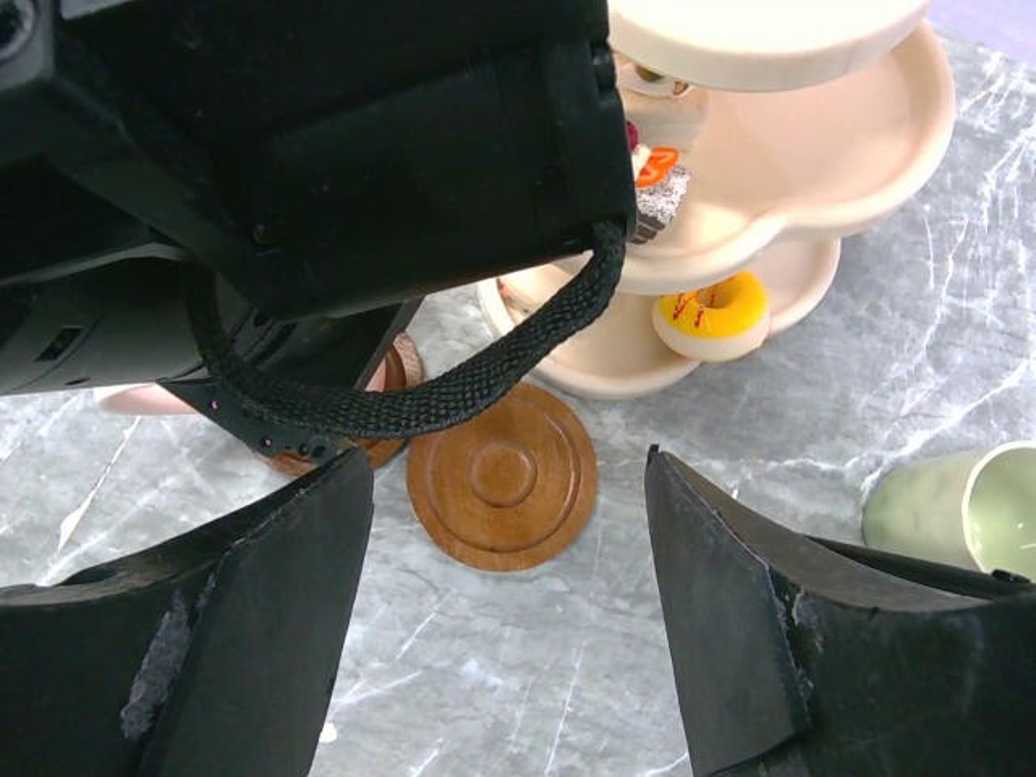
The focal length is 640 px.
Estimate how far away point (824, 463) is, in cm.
39.9
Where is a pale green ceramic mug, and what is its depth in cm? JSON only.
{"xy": [959, 509], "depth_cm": 31.0}
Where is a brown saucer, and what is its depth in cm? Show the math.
Location: (502, 486)
Edges: (426, 528), (591, 442)
Span in the image = sqrt((591 - 426)^2 + (528 - 442)^2) = 186 px
True span ≈ 10.6 cm
Distance from the camera = focal length * true span / span in the image = 640 * 10.6 / 186 = 36.5 cm
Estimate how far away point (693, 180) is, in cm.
27.6
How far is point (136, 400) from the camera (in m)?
0.283
